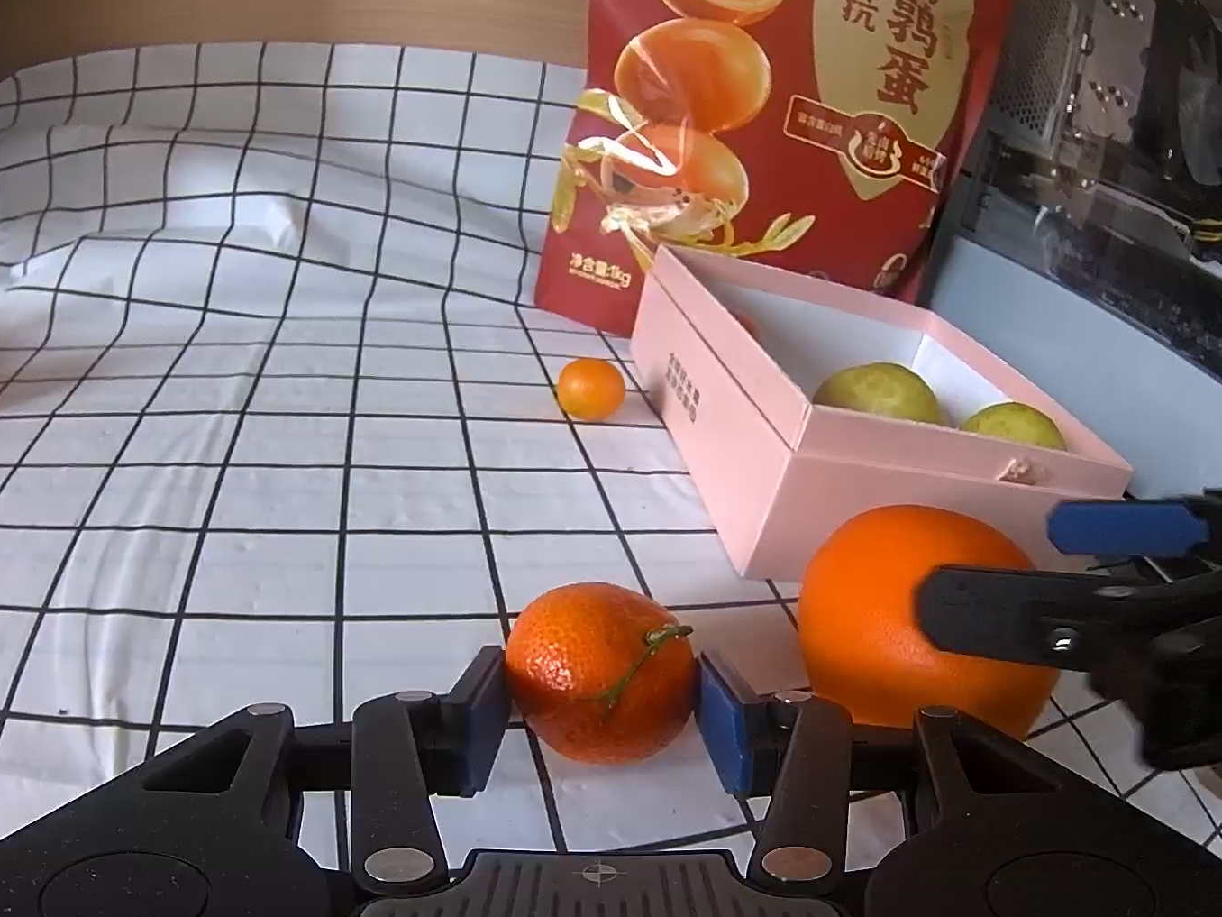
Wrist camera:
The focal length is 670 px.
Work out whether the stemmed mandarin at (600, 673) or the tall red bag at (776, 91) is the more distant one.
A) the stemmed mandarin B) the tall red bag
B) the tall red bag
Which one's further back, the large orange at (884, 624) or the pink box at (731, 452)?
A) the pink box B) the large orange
A) the pink box
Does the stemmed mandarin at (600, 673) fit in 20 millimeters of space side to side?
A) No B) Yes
A) No
